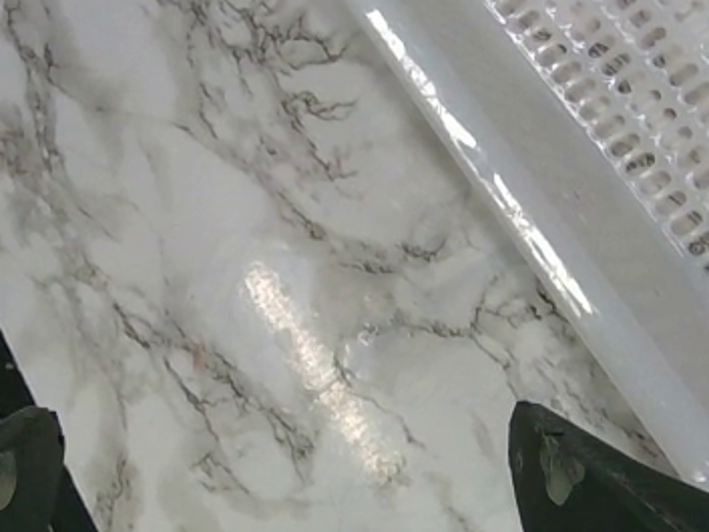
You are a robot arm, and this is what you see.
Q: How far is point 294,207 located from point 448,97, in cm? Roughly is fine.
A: 14 cm
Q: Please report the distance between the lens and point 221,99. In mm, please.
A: 382 mm
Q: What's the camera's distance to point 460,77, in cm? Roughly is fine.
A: 24 cm
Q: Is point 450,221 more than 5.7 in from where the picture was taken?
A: yes
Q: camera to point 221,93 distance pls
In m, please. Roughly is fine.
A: 0.38 m
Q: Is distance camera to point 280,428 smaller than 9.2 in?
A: no
